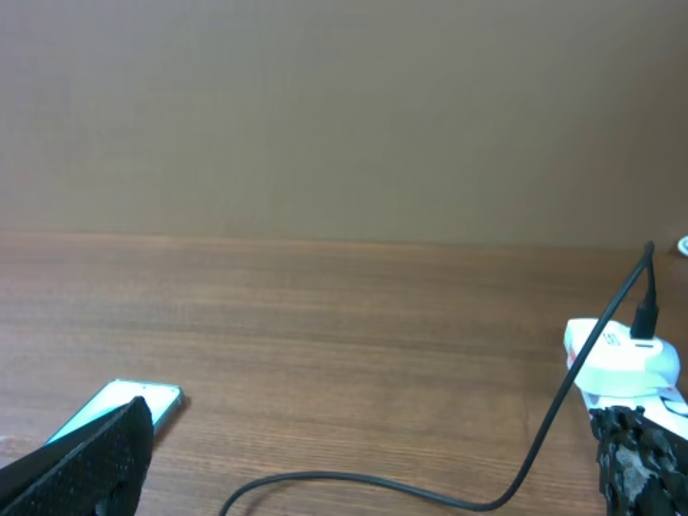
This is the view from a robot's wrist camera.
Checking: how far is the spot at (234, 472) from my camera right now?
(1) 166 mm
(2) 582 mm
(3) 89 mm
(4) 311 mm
4
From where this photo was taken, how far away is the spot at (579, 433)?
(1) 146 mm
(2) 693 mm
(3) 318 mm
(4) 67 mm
3
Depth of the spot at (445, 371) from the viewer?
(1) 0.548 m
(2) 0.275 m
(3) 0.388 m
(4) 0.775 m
3
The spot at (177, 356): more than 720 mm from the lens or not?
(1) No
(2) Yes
1
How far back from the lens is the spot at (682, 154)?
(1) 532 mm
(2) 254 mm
1
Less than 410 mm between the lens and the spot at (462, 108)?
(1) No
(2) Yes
1
